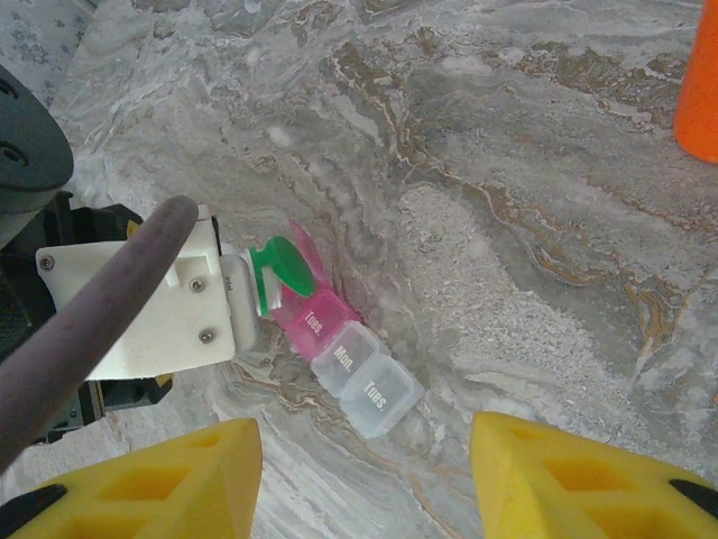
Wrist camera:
[request] Horizontal position check: is the orange pill at [697, 111] right or left of the green cap at [281, 255] in the image?
[reply] right
[request] As seen in this image, should the gripper go up or down to move toward the orange pill at [697, 111]?
[reply] up
[request] Down or up in the picture: which way must the orange pill at [697, 111] go to end up at the green cap at [281, 255]?
[reply] down
